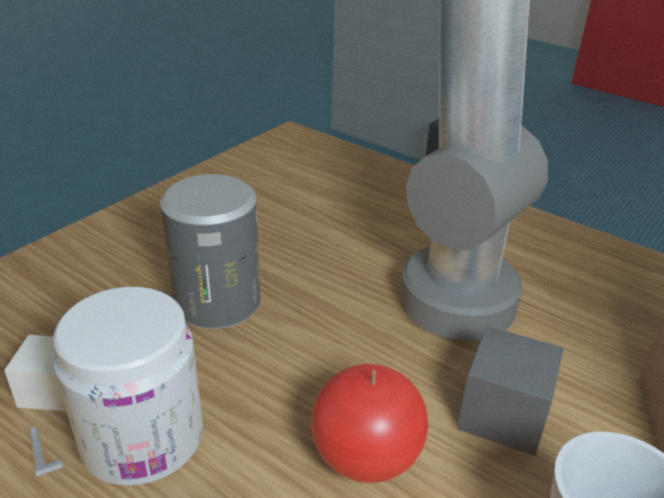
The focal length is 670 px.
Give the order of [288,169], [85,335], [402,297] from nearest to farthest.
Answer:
[85,335], [402,297], [288,169]

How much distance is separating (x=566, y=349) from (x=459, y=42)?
265 millimetres

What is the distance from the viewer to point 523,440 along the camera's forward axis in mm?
454

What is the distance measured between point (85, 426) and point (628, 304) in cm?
46.3

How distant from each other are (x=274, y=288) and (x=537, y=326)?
23.2 centimetres

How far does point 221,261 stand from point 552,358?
0.825ft

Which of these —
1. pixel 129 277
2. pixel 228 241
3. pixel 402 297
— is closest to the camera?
pixel 228 241

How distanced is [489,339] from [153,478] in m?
0.244

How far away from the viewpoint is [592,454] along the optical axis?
0.358 metres

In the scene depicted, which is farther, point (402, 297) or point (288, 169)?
point (288, 169)

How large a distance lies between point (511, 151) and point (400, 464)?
0.234m

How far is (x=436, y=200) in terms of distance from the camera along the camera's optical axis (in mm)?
501

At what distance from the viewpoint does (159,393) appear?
0.391 metres

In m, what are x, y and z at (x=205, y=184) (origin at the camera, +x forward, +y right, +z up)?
(0.533, -0.101, 0.051)

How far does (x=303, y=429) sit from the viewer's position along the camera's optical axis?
47.1cm

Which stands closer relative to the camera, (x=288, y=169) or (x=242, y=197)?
(x=242, y=197)

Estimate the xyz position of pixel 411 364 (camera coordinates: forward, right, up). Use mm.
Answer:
(528, 63, -91)

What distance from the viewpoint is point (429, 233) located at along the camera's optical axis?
520mm

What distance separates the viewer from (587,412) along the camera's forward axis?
49.1 cm

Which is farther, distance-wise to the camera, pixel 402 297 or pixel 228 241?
pixel 402 297

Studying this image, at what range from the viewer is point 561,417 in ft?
1.599

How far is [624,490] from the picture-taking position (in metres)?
0.363

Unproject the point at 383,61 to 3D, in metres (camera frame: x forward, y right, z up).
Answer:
(2.301, 0.179, 0.647)
